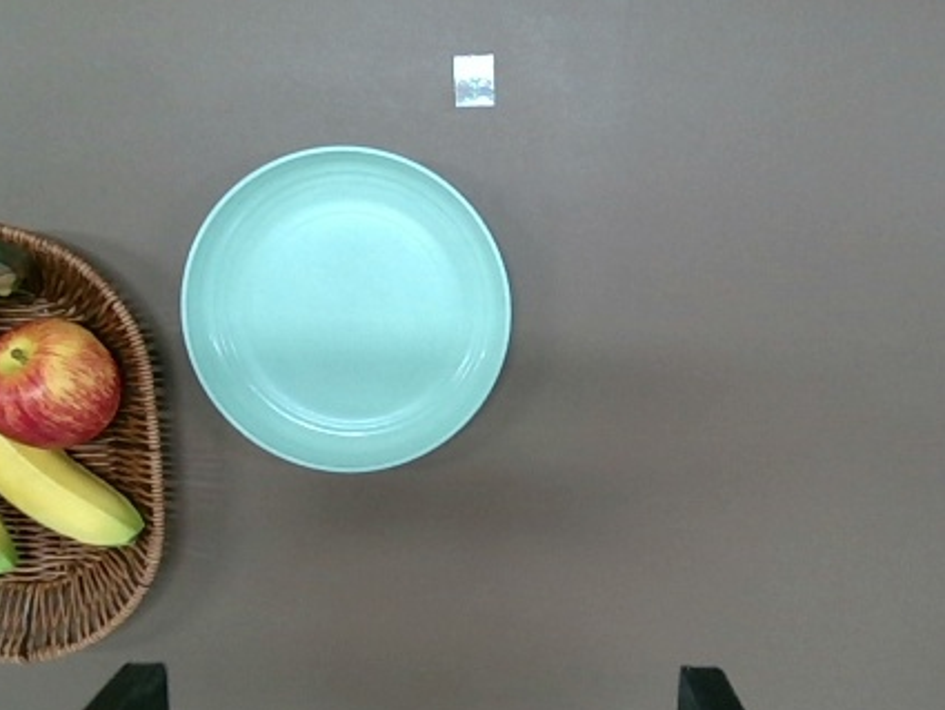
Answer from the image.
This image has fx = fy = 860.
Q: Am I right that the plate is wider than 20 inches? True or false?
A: False
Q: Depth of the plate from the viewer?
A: It's roughly 21.1 inches from the lens.
